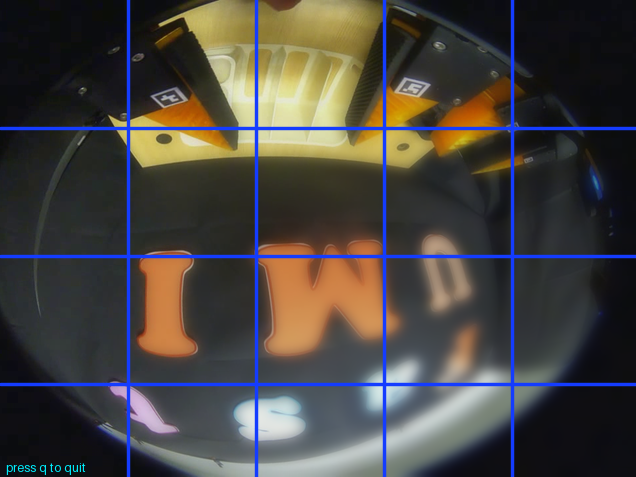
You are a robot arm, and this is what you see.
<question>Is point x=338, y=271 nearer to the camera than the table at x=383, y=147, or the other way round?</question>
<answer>Point x=338, y=271</answer>
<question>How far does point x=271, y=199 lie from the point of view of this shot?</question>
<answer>Approx. 58.8 centimeters</answer>
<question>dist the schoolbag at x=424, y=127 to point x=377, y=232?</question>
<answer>Approx. 40.1 centimeters</answer>
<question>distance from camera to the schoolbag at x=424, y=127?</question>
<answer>Approx. 50.0 centimeters</answer>
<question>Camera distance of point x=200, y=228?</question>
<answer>Approx. 48.8 centimeters</answer>
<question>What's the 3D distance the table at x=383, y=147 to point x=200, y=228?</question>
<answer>Approx. 69.0 centimeters</answer>
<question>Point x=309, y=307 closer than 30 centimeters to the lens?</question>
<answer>No</answer>
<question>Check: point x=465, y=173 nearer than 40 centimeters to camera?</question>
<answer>No</answer>
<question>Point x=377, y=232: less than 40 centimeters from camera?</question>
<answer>No</answer>
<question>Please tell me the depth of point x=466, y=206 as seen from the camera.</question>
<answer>Approx. 85.2 centimeters</answer>
